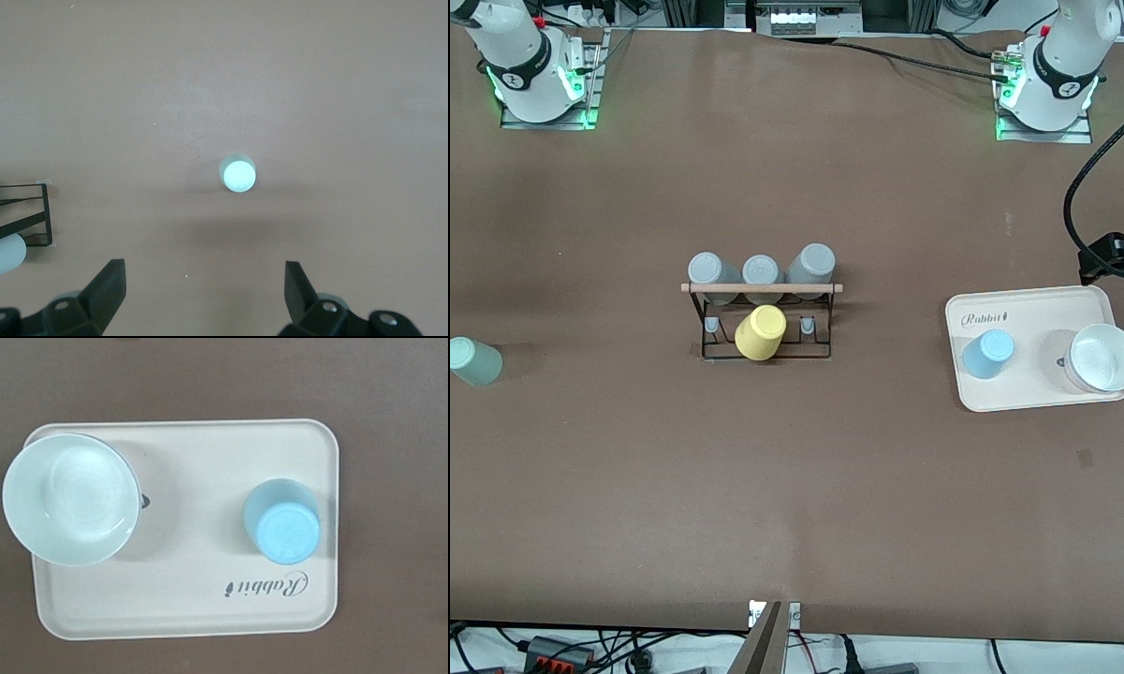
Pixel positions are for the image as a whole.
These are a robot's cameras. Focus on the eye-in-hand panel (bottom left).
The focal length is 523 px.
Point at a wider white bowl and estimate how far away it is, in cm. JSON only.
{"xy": [70, 499], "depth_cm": 49.8}
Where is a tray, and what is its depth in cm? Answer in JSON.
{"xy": [190, 599], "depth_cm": 53.9}
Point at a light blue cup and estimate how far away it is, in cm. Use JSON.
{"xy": [283, 521], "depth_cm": 44.2}
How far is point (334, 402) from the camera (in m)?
0.511
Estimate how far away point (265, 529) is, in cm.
44.3
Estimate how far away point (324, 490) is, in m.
0.525
